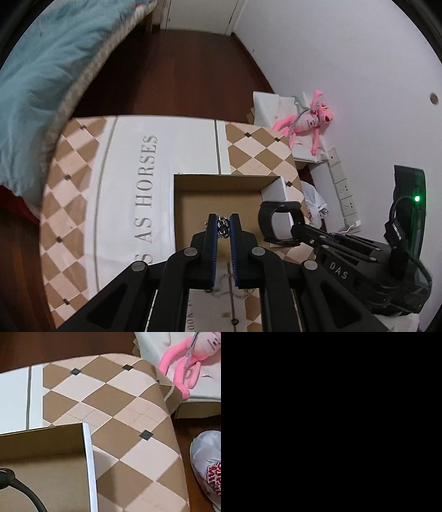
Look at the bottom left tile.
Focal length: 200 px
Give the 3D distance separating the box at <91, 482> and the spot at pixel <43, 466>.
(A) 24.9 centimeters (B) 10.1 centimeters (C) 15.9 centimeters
(B) 10.1 centimeters
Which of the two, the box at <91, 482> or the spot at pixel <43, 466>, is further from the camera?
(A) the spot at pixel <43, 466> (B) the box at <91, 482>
(A) the spot at pixel <43, 466>
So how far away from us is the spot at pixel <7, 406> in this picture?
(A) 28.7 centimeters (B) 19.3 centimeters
(A) 28.7 centimeters
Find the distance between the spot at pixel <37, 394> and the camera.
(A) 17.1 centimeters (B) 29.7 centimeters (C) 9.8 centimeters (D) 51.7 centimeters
(B) 29.7 centimeters
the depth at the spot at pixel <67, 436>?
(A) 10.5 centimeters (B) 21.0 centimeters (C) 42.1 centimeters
(B) 21.0 centimeters
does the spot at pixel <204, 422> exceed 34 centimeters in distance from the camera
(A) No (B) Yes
(B) Yes
